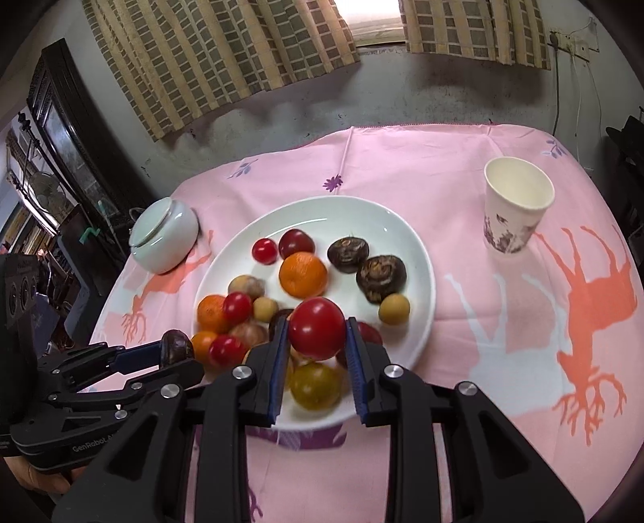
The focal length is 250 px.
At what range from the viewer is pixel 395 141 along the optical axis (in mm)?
361

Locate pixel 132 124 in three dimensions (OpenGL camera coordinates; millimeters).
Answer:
(-955, 710, -842)

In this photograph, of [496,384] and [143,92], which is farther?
[143,92]

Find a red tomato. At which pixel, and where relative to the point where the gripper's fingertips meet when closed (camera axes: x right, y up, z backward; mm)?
(317, 329), offset (-2, 7, 22)

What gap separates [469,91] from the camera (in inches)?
22.26

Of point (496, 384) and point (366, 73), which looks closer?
point (496, 384)

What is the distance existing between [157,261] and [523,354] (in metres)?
0.488

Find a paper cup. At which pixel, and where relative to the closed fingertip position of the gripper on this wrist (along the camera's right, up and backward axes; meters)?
(515, 205), offset (0.153, 0.082, -0.016)

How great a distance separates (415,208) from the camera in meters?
0.272

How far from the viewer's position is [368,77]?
630mm

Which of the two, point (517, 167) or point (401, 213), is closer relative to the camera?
point (517, 167)

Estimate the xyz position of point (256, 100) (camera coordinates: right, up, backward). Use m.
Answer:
(-0.232, 0.607, -0.760)

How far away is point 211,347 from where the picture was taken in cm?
18.8

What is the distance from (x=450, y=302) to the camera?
0.204 meters

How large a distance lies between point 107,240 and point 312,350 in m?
1.825

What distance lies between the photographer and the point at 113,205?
1025mm

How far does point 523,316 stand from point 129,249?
1.732m

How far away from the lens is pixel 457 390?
0.065m

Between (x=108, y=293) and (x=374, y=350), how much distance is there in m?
2.044

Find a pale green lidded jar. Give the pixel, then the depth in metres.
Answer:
(165,235), 0.334 metres

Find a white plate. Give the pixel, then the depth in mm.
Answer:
(419, 250), 215 mm
